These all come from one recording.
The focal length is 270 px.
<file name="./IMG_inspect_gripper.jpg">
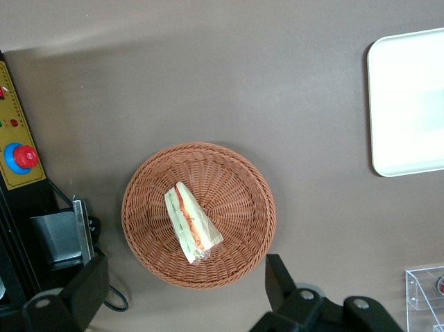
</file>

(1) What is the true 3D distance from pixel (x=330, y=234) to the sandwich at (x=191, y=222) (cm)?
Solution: Close to 30 cm.
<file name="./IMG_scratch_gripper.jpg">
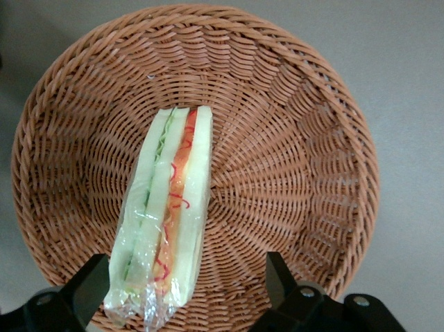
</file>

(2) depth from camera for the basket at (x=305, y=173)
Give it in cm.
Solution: 25 cm, roughly.
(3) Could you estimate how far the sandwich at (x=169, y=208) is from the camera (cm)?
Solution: Approximately 17 cm.
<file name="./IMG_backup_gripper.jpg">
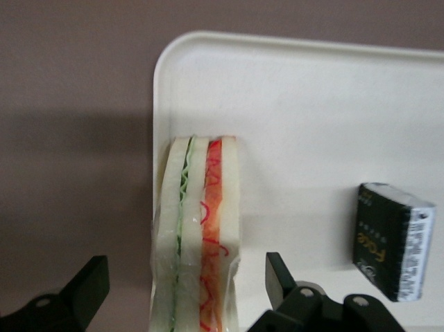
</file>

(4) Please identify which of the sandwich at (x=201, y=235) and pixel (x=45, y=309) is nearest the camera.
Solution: Should be pixel (x=45, y=309).
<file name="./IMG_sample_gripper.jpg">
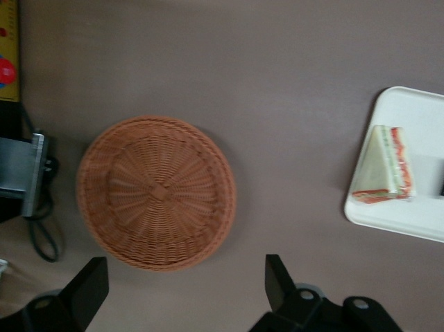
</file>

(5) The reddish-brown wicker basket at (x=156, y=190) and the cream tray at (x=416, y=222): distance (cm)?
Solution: My estimate is 51 cm.
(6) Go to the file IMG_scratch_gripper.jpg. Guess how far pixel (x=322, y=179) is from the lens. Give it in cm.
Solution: I'd estimate 24 cm.
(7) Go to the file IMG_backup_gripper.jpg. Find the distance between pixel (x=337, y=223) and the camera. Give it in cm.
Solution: Approximately 23 cm.
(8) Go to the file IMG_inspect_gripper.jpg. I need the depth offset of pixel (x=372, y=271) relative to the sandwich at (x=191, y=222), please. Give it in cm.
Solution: Pixel (x=372, y=271) is 11 cm farther back.
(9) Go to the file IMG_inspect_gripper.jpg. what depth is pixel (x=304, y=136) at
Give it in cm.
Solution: That's 53 cm.
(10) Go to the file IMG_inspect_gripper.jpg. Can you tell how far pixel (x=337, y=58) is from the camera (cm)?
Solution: Looks like 51 cm.
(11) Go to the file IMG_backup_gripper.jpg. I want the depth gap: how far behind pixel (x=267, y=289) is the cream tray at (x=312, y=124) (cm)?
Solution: 7 cm.
